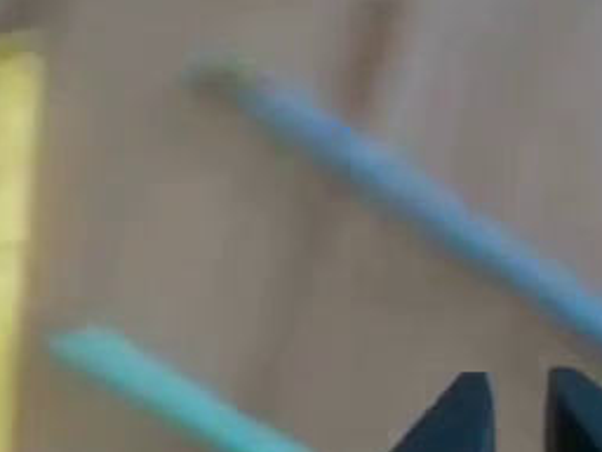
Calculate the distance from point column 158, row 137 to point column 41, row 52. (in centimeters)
About 4.5 cm
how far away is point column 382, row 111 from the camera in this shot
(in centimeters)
About 22.4 cm
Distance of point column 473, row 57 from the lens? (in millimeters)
About 230 mm
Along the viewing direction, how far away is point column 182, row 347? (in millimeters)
About 202 mm
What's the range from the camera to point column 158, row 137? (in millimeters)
About 226 mm
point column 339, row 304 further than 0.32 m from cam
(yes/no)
No
